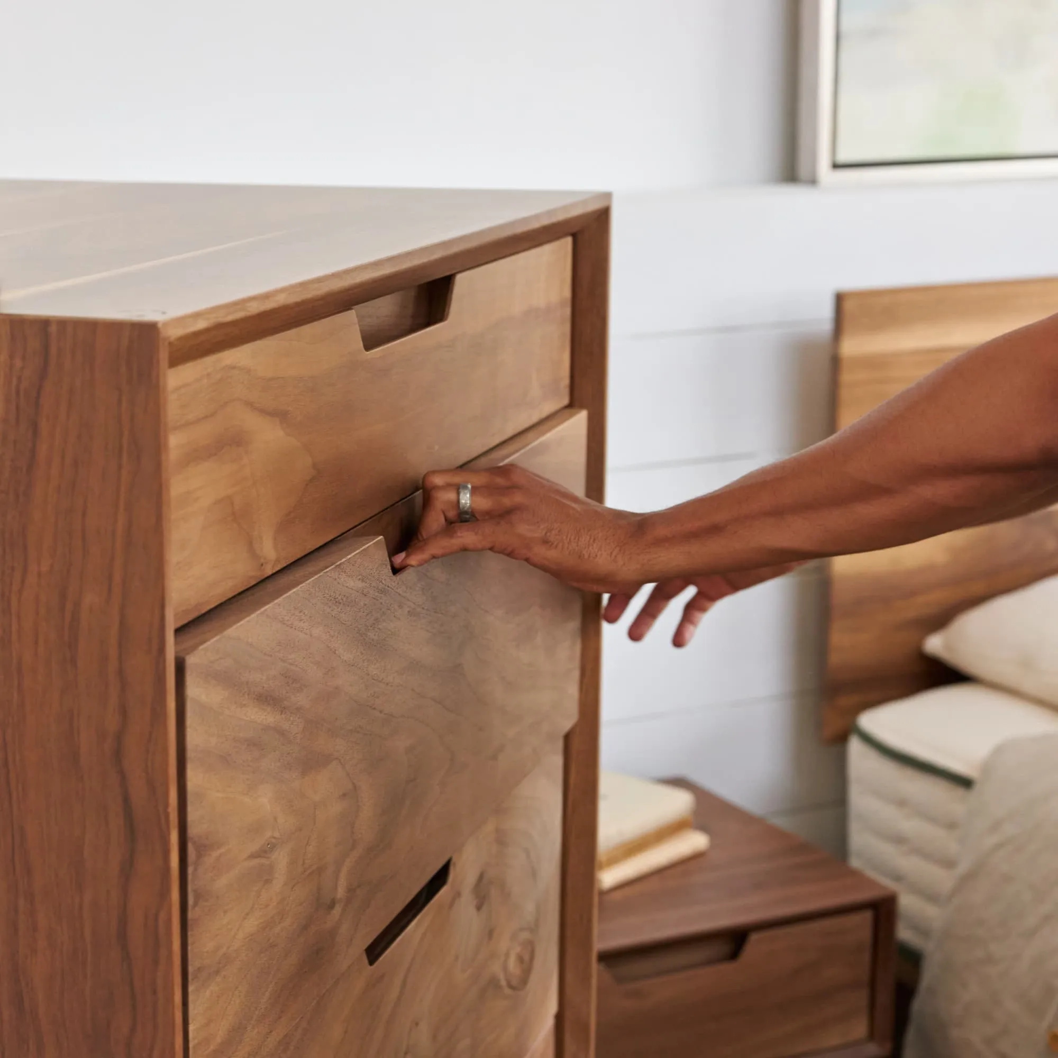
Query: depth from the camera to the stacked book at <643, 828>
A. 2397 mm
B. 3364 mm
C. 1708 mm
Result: A.
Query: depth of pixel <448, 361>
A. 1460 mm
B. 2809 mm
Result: A.
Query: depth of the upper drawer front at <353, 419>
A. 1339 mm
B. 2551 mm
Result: A.
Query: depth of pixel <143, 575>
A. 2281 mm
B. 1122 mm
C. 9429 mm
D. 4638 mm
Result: B.
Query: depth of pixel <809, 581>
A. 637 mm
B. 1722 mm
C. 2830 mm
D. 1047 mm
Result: C.
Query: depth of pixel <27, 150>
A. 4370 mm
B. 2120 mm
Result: B.
